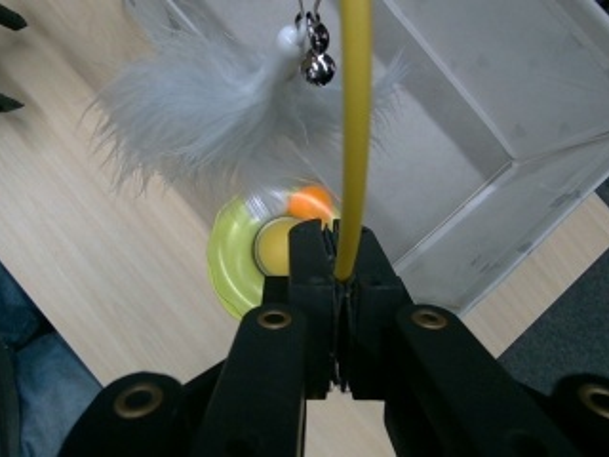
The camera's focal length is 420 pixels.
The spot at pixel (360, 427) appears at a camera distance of 0.469 m.
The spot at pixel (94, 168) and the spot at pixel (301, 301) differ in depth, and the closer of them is the spot at pixel (301, 301).
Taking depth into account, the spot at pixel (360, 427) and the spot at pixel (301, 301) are 0.444 m apart.
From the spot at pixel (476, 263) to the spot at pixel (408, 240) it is 0.146 m.
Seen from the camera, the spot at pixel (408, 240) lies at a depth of 0.496 m.
